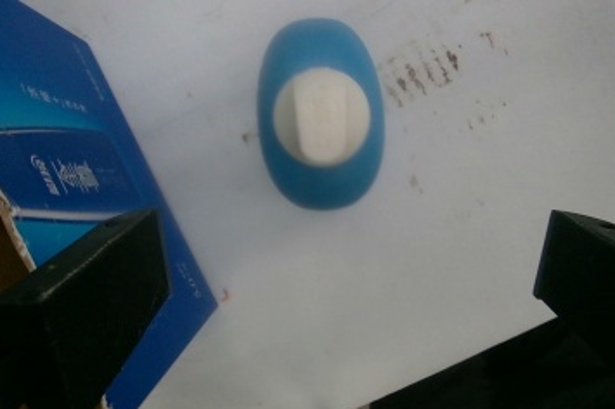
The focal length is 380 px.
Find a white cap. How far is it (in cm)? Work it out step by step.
Pixel: (321, 118)
Endpoints: (288, 150), (356, 82)
Size in the image = sqrt((356 - 288)^2 + (150 - 82)^2) = 96 px
Actual size: about 3.1 cm
Depth = focal length * actual size / size in the image = 380 * 3.1 / 96 = 12.3 cm
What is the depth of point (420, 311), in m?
0.326
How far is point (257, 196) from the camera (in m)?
0.317
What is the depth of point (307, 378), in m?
0.333
